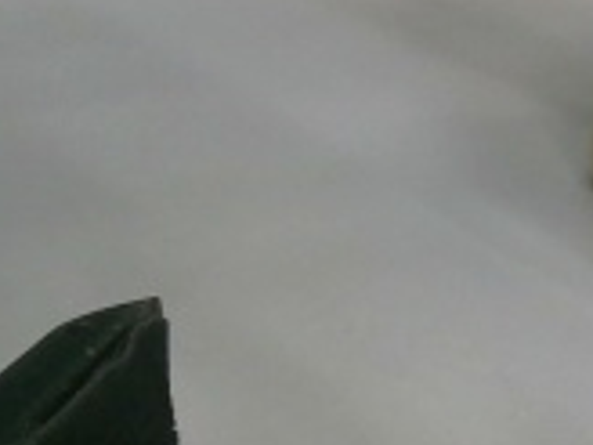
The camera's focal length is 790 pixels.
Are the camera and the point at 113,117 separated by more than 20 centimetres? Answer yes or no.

yes

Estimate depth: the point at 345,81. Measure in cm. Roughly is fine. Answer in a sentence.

The z-distance from the camera to the point at 345,81 is 36 centimetres.

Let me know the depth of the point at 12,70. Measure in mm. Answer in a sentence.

The distance between the lens and the point at 12,70 is 383 millimetres.

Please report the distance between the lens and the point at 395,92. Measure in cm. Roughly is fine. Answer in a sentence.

Looking through the camera, the point at 395,92 is about 35 centimetres away.

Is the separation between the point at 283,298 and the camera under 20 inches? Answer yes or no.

yes

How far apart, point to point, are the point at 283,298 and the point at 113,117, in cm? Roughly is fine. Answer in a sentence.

The distance separating the point at 283,298 and the point at 113,117 is roughly 13 centimetres.

